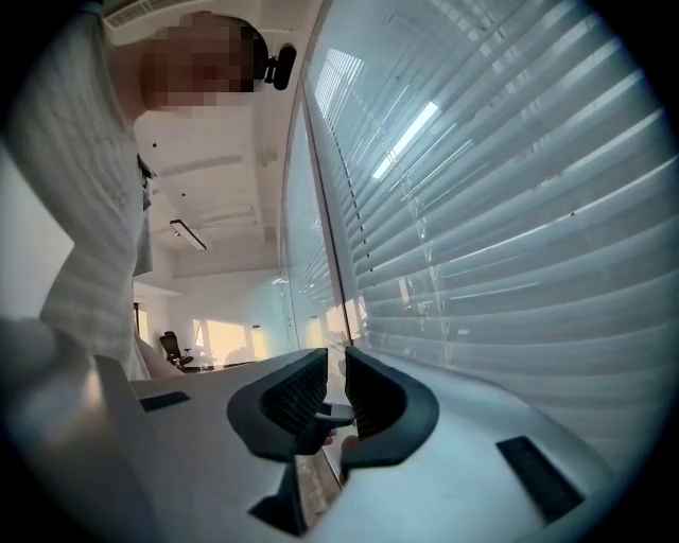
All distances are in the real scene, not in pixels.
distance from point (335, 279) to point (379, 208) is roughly 0.5 ft
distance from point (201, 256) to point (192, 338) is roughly 7.6 ft
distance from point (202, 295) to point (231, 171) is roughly 11.2 ft
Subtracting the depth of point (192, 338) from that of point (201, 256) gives 1.8 ft.
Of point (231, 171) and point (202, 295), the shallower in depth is point (231, 171).
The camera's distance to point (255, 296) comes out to 13.5 ft.
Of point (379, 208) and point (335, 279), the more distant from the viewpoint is point (335, 279).
